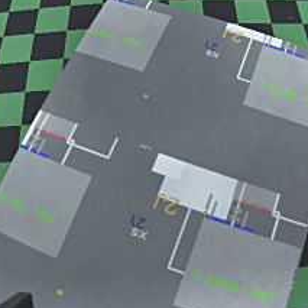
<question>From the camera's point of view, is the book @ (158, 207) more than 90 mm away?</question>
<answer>yes</answer>
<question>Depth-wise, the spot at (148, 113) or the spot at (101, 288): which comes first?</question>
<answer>the spot at (101, 288)</answer>
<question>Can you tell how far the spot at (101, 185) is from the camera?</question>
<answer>approx. 161 mm</answer>
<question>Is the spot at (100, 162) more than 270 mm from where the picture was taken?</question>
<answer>no</answer>
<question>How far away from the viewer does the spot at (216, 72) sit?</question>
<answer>approx. 180 mm</answer>
